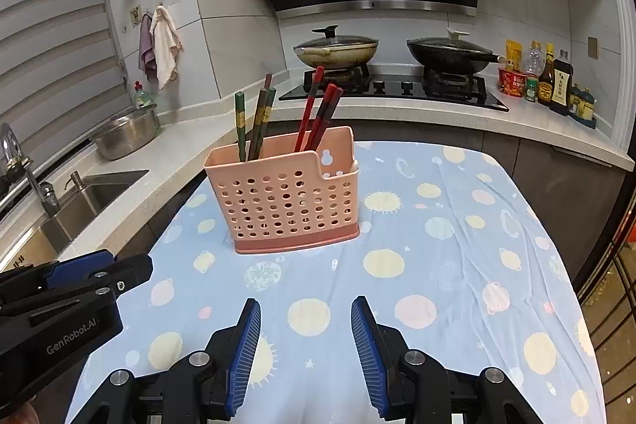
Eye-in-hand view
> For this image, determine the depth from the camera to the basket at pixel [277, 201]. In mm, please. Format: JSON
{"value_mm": 337}
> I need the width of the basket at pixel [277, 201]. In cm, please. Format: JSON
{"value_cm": 17.7}
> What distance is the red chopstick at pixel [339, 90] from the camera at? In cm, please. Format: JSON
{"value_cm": 24.6}
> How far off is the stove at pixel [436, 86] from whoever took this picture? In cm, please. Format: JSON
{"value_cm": 77.1}
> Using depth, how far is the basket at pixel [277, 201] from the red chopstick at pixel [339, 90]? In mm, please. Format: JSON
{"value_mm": 153}
